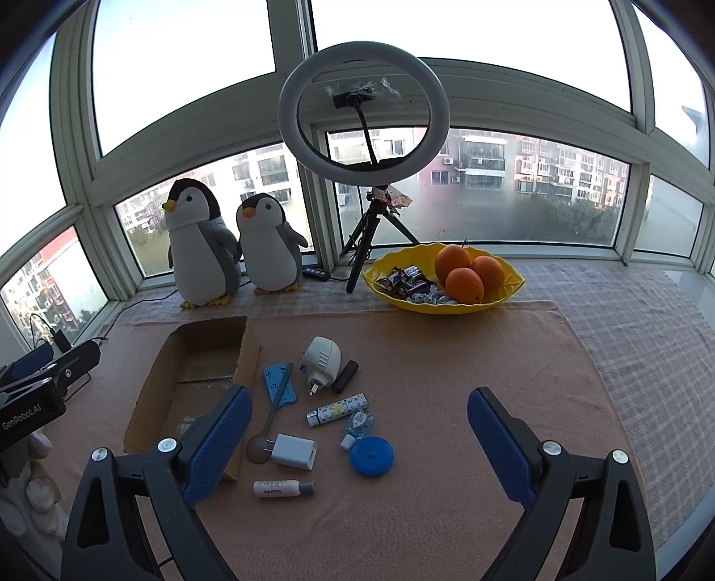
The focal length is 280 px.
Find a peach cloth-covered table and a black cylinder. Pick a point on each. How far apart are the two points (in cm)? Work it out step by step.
Peach cloth-covered table: pixel (447, 358), depth: about 40.3 cm
Black cylinder: pixel (345, 376), depth: about 38.3 cm
Offset across the image: about 15.5 cm
Depth offset = 40.3 - 38.3 = 2.0 cm
Straight-line distance = sqrt(offset across the image^2 + depth offset^2) = sqrt(15.5^2 + 2.0^2) = 15.6 cm
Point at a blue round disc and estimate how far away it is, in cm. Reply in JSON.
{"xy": [372, 455], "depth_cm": 28.6}
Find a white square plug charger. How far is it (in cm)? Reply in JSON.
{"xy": [293, 452], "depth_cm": 28.8}
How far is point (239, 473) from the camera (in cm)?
28.6
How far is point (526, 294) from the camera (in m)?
0.50
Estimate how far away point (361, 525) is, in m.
0.23
